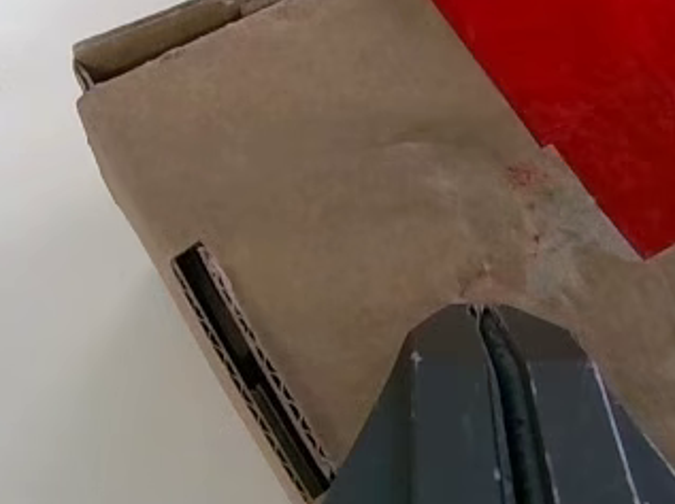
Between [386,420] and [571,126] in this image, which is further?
[571,126]

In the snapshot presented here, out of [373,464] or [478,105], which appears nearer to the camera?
[373,464]

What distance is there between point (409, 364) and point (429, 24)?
0.183 feet

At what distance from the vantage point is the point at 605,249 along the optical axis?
10.5cm

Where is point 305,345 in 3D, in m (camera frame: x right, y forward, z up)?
(-0.004, 0.102, -0.011)

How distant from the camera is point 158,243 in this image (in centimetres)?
10.8

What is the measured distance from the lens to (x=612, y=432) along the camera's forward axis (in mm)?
67

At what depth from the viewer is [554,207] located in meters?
0.108

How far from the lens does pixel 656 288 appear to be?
103 mm

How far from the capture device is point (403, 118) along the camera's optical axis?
0.370ft

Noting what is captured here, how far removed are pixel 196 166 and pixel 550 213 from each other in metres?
0.046

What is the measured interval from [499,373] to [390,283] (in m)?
0.025

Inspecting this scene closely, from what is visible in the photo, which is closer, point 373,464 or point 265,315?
point 373,464

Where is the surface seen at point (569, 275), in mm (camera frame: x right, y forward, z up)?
(29, 104, -3)

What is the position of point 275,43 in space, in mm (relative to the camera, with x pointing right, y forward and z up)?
(-8, 117, 29)

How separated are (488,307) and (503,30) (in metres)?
0.043

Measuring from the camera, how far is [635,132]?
112 millimetres

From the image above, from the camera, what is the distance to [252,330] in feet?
0.341

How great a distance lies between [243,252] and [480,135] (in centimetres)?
3.5

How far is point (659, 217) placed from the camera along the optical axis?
0.107 m

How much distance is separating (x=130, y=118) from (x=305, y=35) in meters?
0.026
